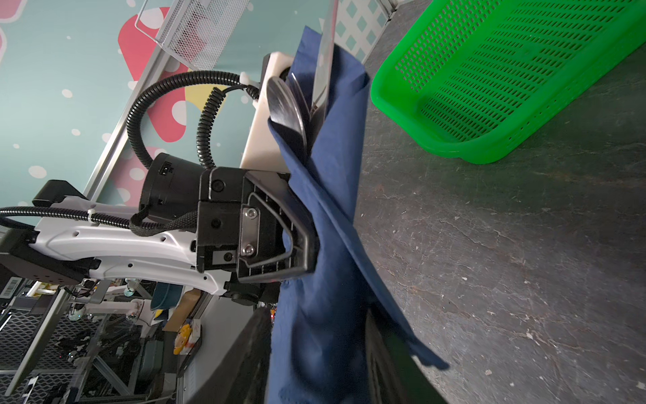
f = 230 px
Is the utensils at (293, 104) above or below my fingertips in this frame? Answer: above
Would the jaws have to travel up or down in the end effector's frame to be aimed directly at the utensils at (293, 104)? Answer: up
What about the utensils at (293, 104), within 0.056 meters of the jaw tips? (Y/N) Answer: N
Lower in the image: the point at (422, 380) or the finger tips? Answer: the point at (422, 380)
